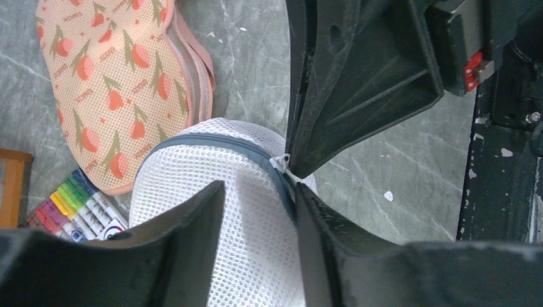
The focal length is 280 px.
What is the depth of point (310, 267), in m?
0.089
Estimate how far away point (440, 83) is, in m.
0.117
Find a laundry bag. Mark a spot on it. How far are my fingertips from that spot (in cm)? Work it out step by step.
Where the fingertips would meet: pixel (259, 187), depth ≈ 14.9 cm
Laundry bag: pixel (132, 82), depth ≈ 31.8 cm
Ahead = object depth - fingertip depth = 31.8 - 14.9 = 16.9 cm
Right of the fingertips ≈ -15.4 cm
Down from the fingertips ≈ -10.1 cm
Straight-line distance = sqrt(ahead^2 + right^2 + down^2) = sqrt(16.9^2 + (-15.4)^2 + (-10.1)^2) = 25.0 cm
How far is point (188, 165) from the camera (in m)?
0.173
